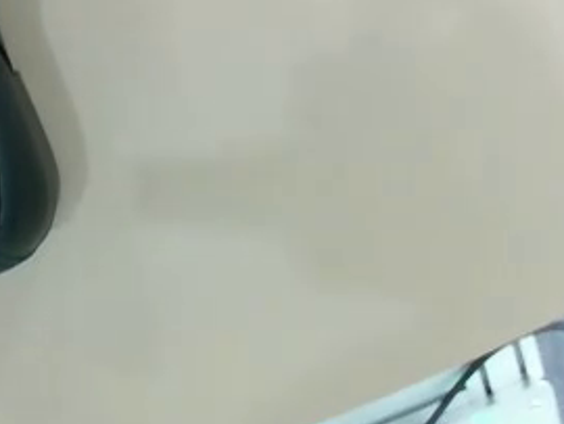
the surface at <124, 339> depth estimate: 35.9 cm
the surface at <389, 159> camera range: 35.5 cm
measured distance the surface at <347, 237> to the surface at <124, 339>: 11.9 cm
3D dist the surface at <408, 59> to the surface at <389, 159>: 4.8 cm
